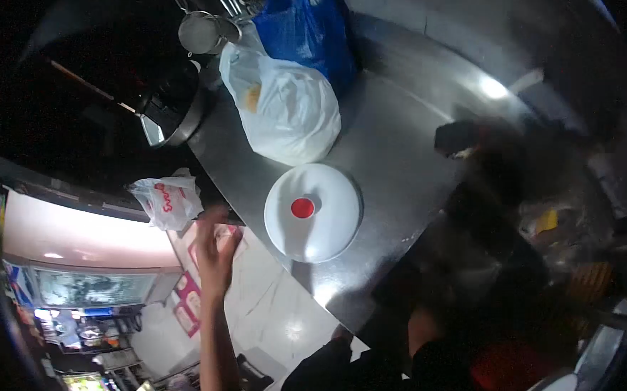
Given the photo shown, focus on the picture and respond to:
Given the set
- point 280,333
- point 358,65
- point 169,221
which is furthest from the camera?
point 280,333

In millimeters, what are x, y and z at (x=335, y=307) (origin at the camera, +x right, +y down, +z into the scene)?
(56, 298, 527)

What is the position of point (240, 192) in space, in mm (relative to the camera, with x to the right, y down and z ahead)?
(-243, -10, 711)

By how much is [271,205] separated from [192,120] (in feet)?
2.105

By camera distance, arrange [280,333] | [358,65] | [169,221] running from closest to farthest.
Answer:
1. [358,65]
2. [169,221]
3. [280,333]

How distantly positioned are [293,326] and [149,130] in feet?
4.743

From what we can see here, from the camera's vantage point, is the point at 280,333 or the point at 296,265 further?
the point at 280,333

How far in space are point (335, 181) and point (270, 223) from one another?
0.707 feet

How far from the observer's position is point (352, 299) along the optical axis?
0.519 meters

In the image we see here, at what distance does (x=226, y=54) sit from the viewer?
45.0 cm

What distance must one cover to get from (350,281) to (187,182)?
0.837 m

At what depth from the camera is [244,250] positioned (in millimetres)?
1616

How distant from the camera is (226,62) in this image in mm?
464

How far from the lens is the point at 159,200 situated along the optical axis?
0.766 metres

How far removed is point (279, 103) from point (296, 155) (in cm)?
20.7

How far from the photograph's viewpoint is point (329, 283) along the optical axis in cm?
54.6

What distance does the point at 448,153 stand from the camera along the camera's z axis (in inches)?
20.31

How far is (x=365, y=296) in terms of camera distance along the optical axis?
0.511 metres

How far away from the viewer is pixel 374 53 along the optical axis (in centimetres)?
50.8

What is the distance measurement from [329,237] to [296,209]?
107mm

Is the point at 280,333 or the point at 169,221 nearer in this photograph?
the point at 169,221

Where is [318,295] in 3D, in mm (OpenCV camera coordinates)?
(11, 270, 552)
